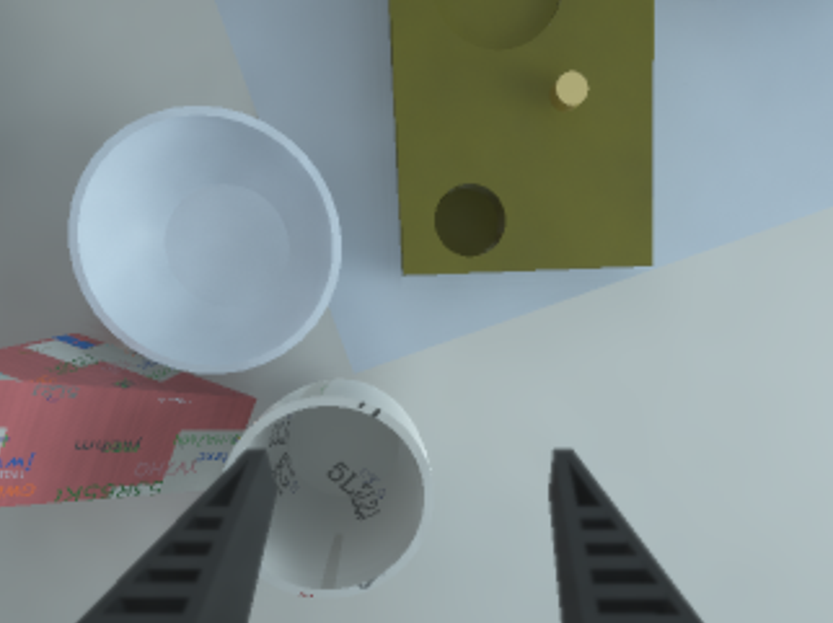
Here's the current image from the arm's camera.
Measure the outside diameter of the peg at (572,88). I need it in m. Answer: Approximately 0.01 m
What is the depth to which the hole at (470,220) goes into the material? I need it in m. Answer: Approximately 0.02 m
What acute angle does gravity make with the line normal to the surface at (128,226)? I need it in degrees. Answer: Approximately 52°
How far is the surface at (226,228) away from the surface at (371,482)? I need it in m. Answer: Approximately 0.11 m
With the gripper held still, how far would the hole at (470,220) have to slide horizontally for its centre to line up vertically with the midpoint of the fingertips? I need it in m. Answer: Approximately 0.06 m
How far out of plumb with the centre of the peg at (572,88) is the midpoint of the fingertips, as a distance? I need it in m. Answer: Approximately 0.12 m
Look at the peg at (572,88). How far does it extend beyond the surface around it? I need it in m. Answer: Approximately 0.01 m
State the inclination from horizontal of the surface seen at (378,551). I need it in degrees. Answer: Approximately 88°
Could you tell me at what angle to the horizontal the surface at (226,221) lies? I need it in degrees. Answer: Approximately 0°
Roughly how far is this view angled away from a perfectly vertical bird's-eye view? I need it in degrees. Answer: Approximately 4°
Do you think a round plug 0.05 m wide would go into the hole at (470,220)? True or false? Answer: False
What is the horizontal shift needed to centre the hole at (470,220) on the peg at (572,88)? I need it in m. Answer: Approximately 0.06 m
